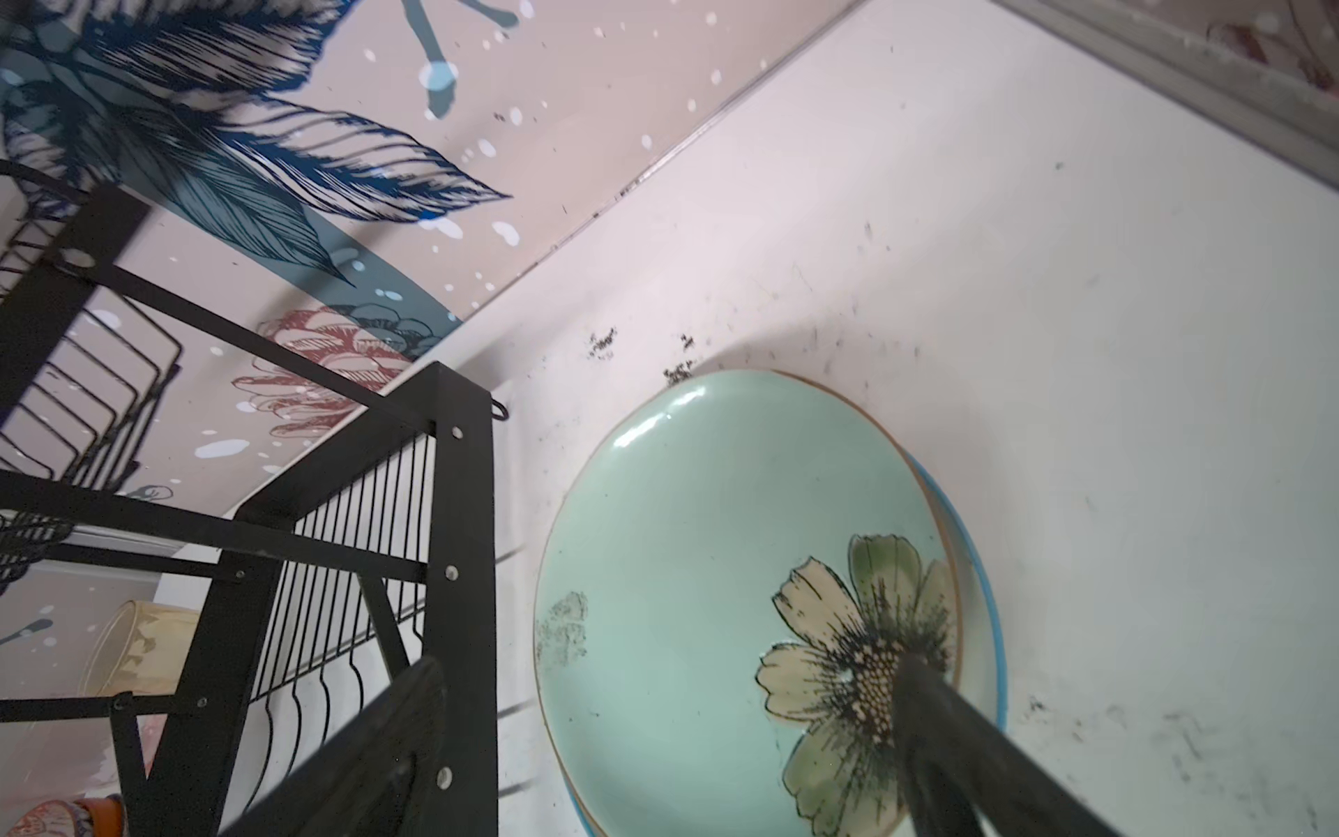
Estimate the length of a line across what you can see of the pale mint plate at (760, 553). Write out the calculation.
Physical span ≈ 21.2 cm
Edges: (536, 604), (992, 604)
Span in the image = 992 - 536 = 456 px
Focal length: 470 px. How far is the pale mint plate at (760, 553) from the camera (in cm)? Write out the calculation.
Distance = focal length · physical span / span in the image = 470 · 21.2 / 456 = 21.9 cm
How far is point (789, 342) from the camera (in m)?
0.286
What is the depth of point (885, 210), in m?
0.286
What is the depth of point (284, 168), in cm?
40.0
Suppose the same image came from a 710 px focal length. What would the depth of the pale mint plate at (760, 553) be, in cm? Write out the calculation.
Distance = focal length · physical span / span in the image = 710 · 21.2 / 456 = 33.0 cm
